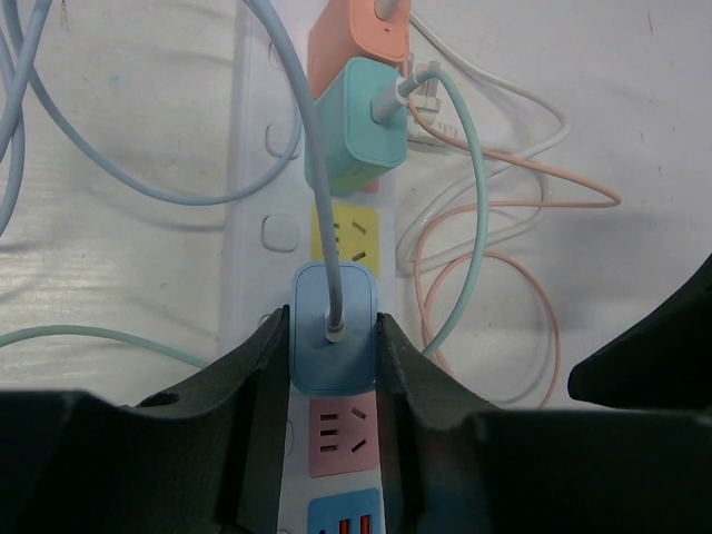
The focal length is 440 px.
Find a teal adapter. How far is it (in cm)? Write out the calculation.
Location: (364, 149)
Endpoints: (352, 58), (373, 180)
Apparent size = sqrt((373 - 352)^2 + (180 - 58)^2) = 124 px
Actual size: about 4.7 cm
Distance from the camera = focal length * actual size / apparent size = 440 * 4.7 / 124 = 16.7 cm
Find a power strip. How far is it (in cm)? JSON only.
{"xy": [268, 230], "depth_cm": 18.5}
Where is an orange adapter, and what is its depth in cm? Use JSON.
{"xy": [349, 30], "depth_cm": 16.7}
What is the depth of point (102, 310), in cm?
17.6
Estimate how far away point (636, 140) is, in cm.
39.1
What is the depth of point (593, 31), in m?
0.383
